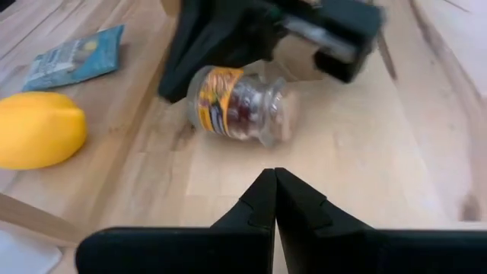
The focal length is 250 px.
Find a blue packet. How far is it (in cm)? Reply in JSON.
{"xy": [76, 52], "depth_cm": 22.9}
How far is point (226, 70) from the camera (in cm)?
13.4
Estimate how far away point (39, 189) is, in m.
0.156
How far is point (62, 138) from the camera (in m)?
0.157
